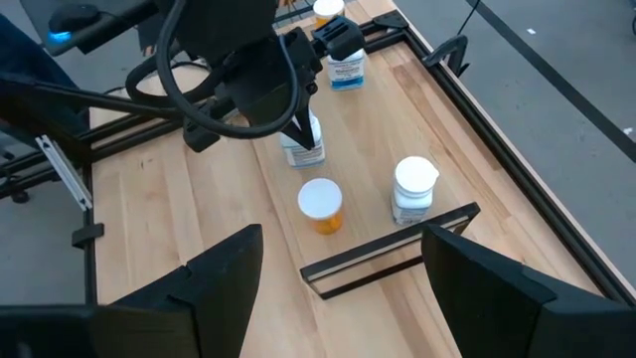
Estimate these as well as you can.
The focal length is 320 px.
Input: From the gripper, is the white bottle at (415, 172) toward the right or left edge of the image?
Output: right
Input: Please identify whether the small medicine bottle at (345, 71) or the round white cap at (321, 194) is closer to the gripper's fingertips.
Output: round white cap
Input: Would the fingertips end up beyond the white bottle at (415, 172) if the gripper moved forward exactly 0.44 meters?
Output: yes
Input: quick one: in the image, would the white bottle at (415, 172) go down or up to get to the small medicine bottle at (345, 71)?
Output: up
